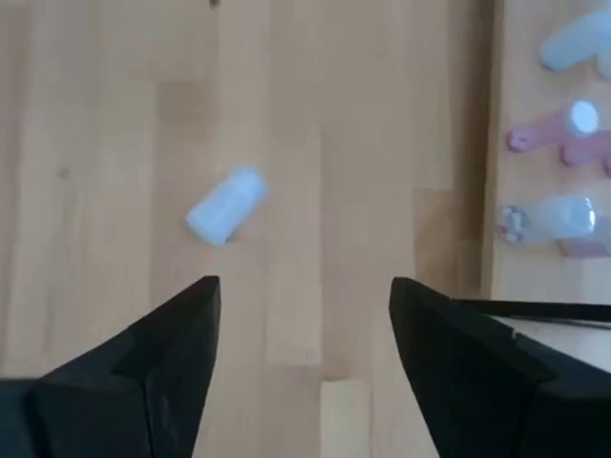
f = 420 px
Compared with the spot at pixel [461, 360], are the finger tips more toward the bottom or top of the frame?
top
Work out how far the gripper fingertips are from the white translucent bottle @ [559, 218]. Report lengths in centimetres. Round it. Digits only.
29
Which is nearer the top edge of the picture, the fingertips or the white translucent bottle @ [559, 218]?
the white translucent bottle @ [559, 218]
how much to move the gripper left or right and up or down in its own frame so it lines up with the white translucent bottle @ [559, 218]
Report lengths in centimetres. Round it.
right 21, down 5
